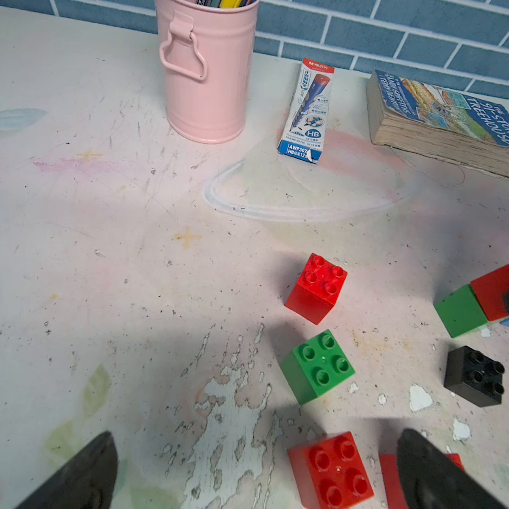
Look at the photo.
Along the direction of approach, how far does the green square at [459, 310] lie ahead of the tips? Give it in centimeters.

14.1

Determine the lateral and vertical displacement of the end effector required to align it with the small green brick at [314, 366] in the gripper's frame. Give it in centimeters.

3.8 right; 4.8 down

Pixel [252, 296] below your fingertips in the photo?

no

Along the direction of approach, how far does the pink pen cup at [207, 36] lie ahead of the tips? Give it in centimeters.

24.0

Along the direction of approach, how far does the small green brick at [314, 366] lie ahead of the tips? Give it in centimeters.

7.8

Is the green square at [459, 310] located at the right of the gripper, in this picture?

yes

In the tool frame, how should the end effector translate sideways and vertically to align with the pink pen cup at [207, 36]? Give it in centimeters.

4.2 left; 14.6 up

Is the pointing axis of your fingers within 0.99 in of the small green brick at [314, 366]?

no

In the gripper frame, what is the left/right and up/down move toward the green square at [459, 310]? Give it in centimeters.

17.3 right; 4.9 down

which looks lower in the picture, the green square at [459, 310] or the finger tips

the finger tips

